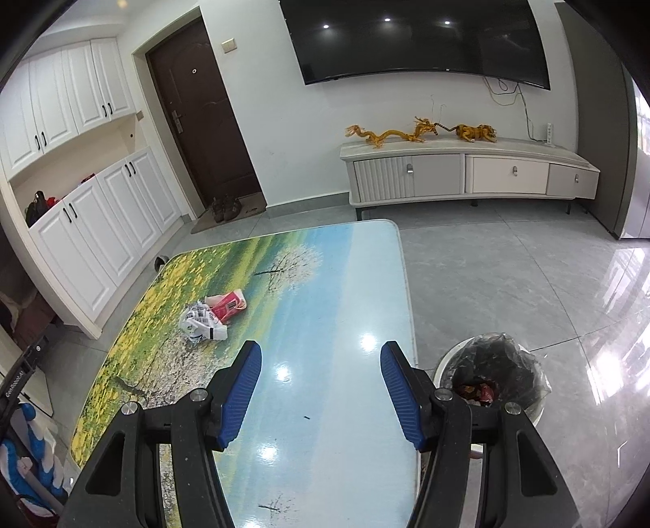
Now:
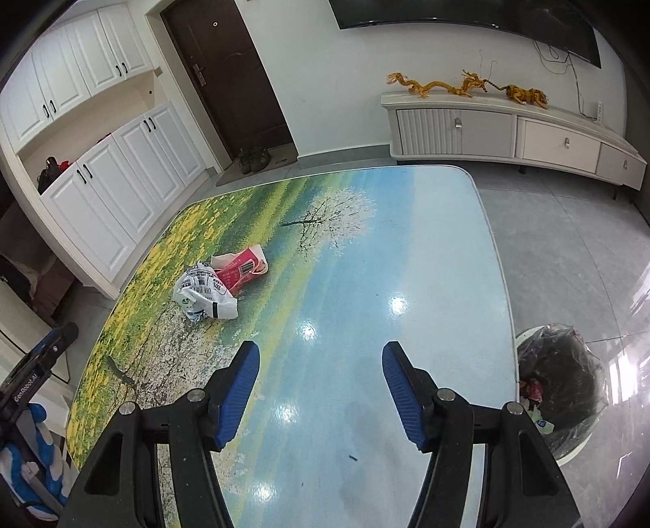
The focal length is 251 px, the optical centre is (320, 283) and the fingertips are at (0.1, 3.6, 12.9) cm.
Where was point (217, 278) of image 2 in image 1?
[212, 312]
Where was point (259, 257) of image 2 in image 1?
[240, 297]
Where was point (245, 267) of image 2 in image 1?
[230, 304]
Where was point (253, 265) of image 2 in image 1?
[236, 303]
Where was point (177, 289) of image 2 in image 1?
[182, 319]
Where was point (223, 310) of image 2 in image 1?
[217, 333]
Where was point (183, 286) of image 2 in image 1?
[187, 317]
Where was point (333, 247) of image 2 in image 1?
[291, 289]
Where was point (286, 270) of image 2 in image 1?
[259, 306]
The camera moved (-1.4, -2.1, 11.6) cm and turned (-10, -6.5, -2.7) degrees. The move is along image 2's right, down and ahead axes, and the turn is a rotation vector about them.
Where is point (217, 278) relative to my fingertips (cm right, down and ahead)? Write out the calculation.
In image 1: (212, 312)
Lens distortion: too large to triangulate
Depth ≈ 24.3 cm
Right of the camera ≈ -10.6 cm
Down from the camera ≈ -0.5 cm
Offset = (right, down, depth) - fingertips = (-10.6, -0.5, 24.3) - (0.1, 3.6, 12.9) = (-10.7, -4.1, 11.4) cm
Between the fingers? no
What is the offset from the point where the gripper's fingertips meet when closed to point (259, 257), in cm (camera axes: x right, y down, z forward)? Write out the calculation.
In image 1: (240, 297)
Lens distortion: too large to triangulate
Depth ≈ 26.5 cm
Right of the camera ≈ -6.6 cm
Down from the camera ≈ -2.8 cm
Offset = (right, down, depth) - fingertips = (-6.6, -2.8, 26.5) - (0.1, 3.6, 12.9) = (-6.7, -6.4, 13.6) cm
Between the fingers? no
